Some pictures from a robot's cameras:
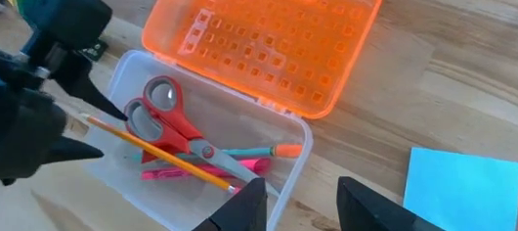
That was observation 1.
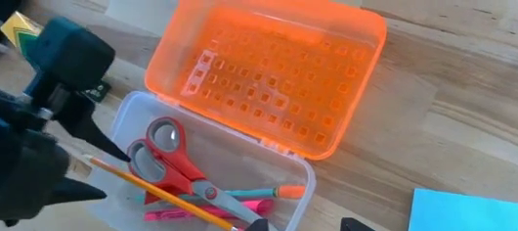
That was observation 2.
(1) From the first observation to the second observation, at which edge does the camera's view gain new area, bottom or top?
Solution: Top.
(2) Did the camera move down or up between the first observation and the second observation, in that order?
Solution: Up.
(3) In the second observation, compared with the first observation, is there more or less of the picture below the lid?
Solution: Less.
